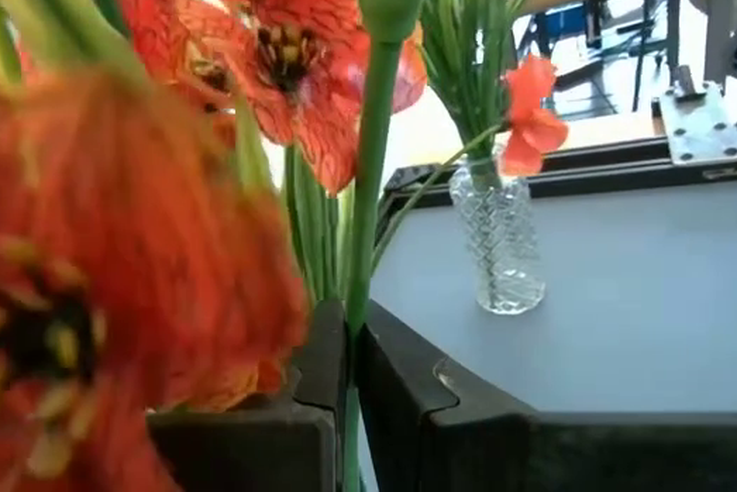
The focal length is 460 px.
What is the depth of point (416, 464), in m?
0.06
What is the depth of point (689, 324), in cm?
29.7
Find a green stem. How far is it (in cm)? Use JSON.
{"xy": [492, 130], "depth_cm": 30.1}
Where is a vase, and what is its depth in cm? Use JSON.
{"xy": [492, 198], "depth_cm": 32.2}
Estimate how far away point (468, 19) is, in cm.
26.6
